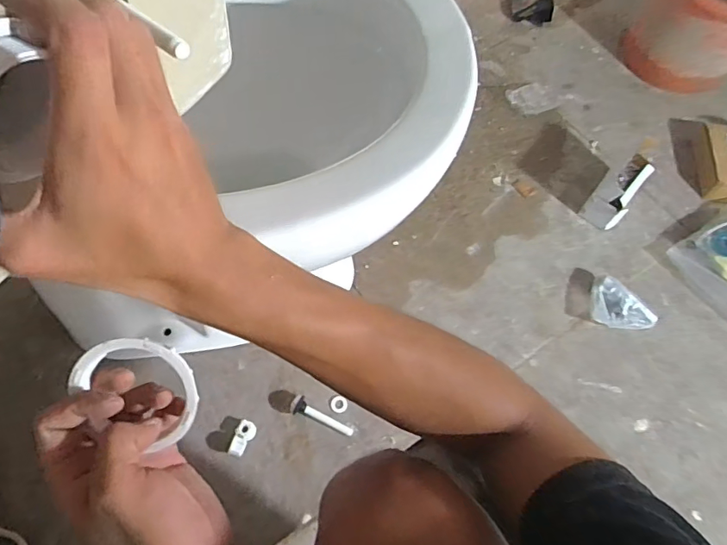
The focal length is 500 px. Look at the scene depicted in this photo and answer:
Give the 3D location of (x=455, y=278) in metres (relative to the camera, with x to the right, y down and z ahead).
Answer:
(0.135, 0.008, 0.731)

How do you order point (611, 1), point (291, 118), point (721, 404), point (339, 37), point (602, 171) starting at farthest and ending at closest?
point (611, 1)
point (602, 171)
point (721, 404)
point (291, 118)
point (339, 37)

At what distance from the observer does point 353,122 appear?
1.673 ft

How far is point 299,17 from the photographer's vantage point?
492mm

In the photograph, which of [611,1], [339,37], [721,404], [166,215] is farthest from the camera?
[611,1]

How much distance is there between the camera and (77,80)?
184 millimetres

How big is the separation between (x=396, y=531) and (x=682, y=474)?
1.708 feet

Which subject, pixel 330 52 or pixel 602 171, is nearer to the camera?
pixel 330 52

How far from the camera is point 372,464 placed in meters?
0.336

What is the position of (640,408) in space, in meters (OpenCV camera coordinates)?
(0.371, 0.182, 0.671)

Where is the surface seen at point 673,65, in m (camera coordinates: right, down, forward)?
(0.545, -0.364, 0.879)

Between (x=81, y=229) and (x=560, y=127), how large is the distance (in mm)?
832

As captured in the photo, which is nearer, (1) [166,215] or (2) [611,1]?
(1) [166,215]

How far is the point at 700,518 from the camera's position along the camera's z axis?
0.606 meters

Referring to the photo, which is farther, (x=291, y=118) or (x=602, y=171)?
(x=602, y=171)

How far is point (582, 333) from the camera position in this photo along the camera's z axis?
2.292ft

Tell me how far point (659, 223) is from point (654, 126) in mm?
201

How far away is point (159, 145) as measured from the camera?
216mm

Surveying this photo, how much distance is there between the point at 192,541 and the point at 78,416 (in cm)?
9.1

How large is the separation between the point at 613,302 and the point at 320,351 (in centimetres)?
56.7

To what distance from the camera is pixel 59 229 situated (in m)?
0.209

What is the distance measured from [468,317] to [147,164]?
0.559 meters

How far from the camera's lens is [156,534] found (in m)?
0.250
